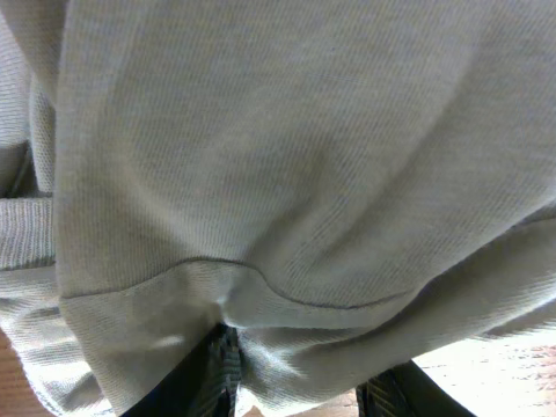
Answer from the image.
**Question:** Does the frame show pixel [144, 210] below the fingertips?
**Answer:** No

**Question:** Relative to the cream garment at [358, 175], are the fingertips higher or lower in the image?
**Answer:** Lower

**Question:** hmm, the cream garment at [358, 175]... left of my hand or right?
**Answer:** Right

